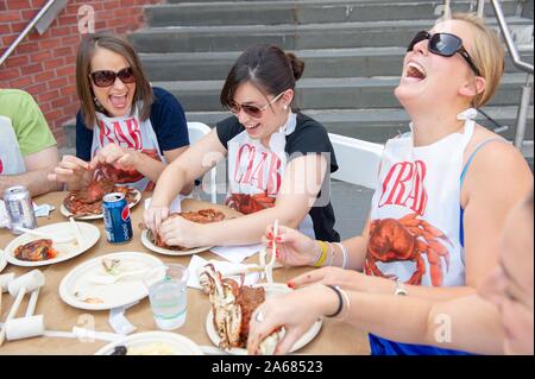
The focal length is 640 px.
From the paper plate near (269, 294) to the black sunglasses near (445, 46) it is 0.60 meters.
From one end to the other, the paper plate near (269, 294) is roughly 0.22 meters.
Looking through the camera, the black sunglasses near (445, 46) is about 1.28 meters away.
